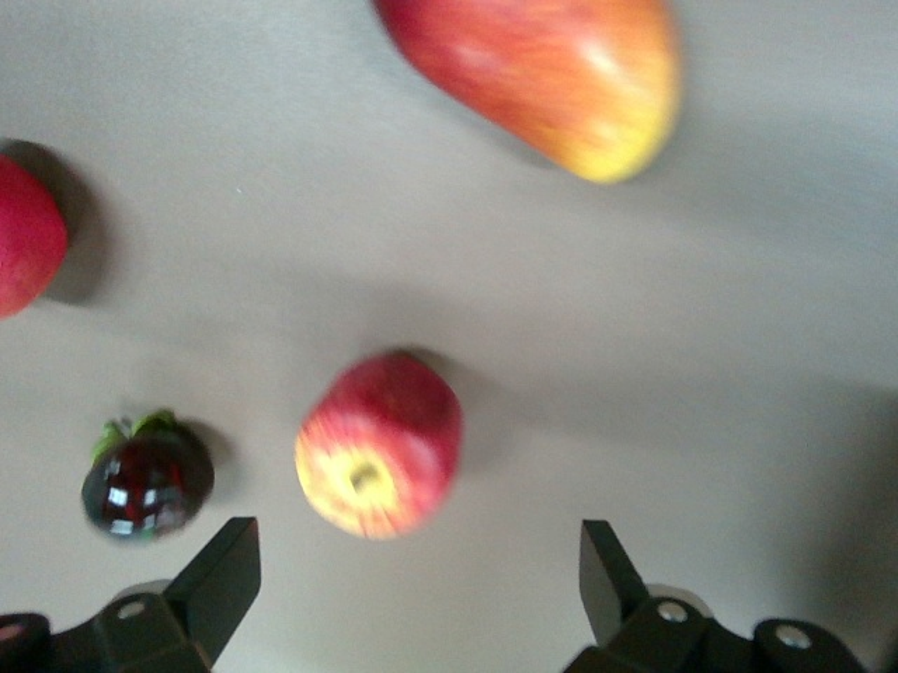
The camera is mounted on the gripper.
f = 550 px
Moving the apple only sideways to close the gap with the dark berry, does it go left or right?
left
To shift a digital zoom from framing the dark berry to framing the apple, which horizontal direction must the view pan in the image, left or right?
right
